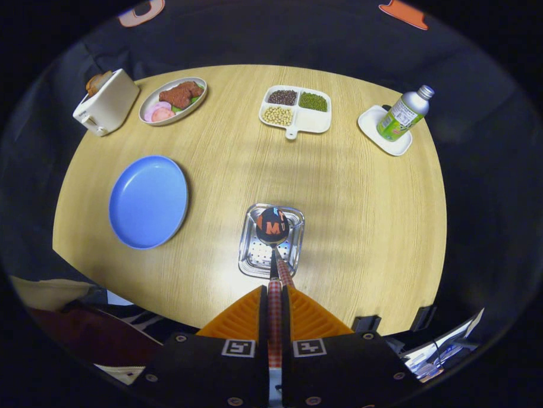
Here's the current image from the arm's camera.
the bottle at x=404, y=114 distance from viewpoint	25.3cm.
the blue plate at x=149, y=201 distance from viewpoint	34.0cm.
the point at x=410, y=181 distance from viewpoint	34.5cm.
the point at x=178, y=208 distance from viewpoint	33.0cm.
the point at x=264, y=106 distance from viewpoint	37.7cm.
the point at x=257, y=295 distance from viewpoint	12.1cm.
